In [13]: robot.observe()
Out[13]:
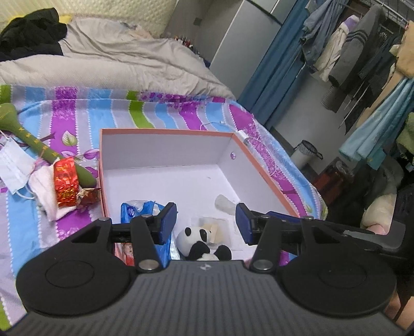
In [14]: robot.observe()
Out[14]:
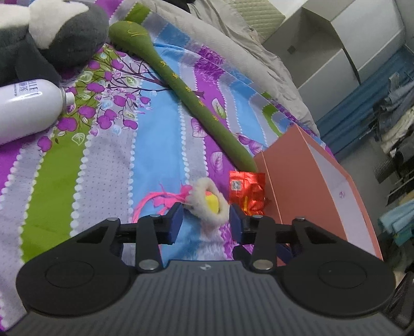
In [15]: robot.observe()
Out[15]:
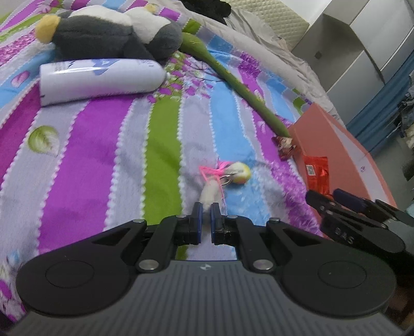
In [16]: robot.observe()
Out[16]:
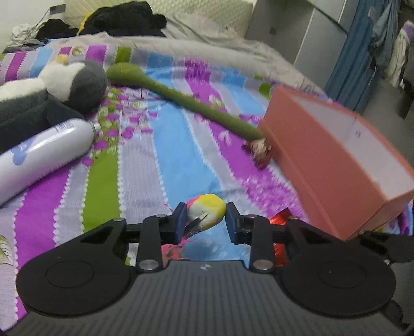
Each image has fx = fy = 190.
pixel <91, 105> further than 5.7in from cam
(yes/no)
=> yes
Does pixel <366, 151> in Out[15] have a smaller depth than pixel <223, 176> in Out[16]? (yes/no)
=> no
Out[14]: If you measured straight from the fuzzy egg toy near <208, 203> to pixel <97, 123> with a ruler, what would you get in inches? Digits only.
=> 6.5
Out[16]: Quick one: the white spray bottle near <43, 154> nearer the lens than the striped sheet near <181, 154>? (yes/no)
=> yes
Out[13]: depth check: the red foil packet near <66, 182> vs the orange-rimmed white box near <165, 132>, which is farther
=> orange-rimmed white box
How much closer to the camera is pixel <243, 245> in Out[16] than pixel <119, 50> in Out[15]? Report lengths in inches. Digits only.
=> 2.8
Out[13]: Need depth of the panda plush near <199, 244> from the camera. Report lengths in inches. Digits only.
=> 12.0
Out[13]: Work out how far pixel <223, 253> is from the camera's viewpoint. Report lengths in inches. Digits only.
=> 12.0
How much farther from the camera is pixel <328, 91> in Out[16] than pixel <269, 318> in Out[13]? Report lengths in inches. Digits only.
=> 78.8
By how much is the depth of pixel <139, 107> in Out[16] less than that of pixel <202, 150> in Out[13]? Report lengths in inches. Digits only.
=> 4.4
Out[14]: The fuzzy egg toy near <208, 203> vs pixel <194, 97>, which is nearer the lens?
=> fuzzy egg toy near <208, 203>
